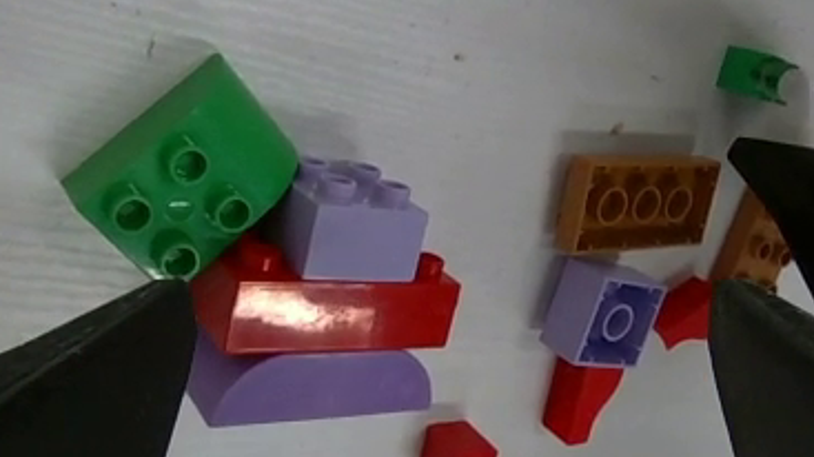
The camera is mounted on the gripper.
**If a cloth were dragged sideways across the view toward the right, which would be the final one it met, the dark green lego seen at (750, 74) or the purple lego seen at (602, 311)?**
The dark green lego

**Passing an item from the spot of the purple lego seen at (602, 311) to the spot of the green brick seen at (202, 163), which image direction does it move: left or right?**
Left

**If I crop a thin strip at a time from the left side, which of the green brick seen at (202, 163) or the dark green lego seen at (750, 74) stays in the picture longer?**
The dark green lego

**Would the camera flash's light be weaker by the time it reached the purple lego seen at (602, 311) than at the green brick seen at (202, 163)?**
Yes

